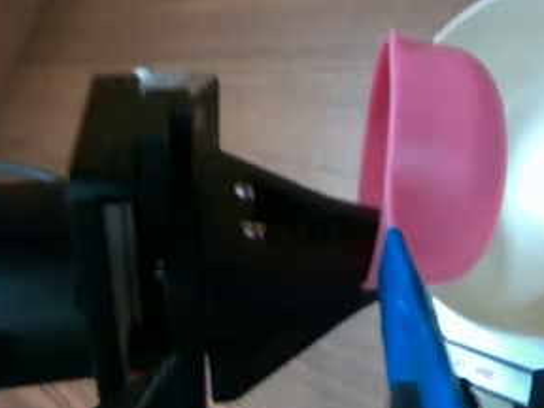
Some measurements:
Question: Could you estimate how far point 469,16 is from the camera?
Answer: about 28.3 centimetres

Question: Let me know the depth of point 522,38.
Answer: about 29.1 centimetres

Question: Along the viewing direction, how far away is point 486,342?
Answer: about 31.5 centimetres

Question: Camera-to-point 310,259 range?
Answer: about 17.4 centimetres

Question: Check if point 329,393 is closer to camera than point 429,161. True or false?
Answer: false

